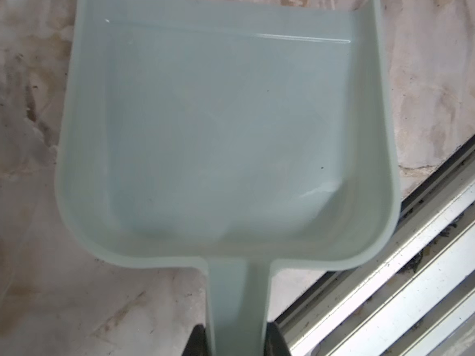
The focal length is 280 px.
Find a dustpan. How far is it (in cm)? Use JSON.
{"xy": [227, 169], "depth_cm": 12.0}
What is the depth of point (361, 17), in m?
0.131
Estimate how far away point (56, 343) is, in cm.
14.6
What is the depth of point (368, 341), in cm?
15.5
